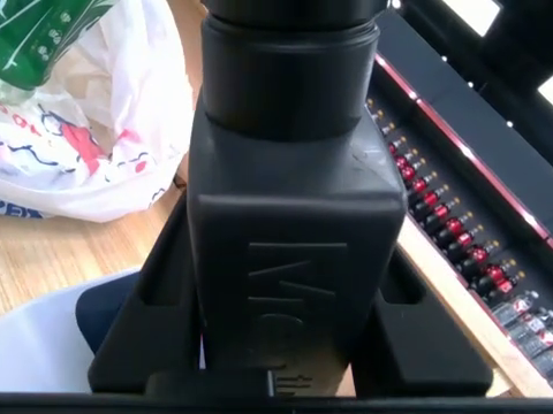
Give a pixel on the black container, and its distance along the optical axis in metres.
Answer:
(288, 230), 0.062 metres

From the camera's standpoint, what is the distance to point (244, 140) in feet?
0.225

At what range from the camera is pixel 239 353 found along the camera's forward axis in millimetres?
85

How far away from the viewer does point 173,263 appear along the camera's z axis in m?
0.090

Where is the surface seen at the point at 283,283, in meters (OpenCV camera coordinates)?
(0.001, 0.014, 0.070)

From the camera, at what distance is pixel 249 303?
0.074 meters

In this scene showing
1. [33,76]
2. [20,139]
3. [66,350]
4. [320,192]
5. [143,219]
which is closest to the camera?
[320,192]

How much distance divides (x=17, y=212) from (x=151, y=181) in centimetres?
10.4

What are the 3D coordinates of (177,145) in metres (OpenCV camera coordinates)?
(-0.086, -0.053, 0.320)

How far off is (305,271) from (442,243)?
2166mm

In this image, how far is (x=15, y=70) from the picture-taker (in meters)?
0.239

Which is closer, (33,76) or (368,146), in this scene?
(368,146)

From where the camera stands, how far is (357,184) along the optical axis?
0.063 m

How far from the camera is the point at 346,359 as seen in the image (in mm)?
88

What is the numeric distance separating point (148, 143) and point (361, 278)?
276mm

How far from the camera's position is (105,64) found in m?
0.330

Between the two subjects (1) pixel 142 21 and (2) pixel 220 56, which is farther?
(1) pixel 142 21

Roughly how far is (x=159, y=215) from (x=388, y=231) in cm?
32.1
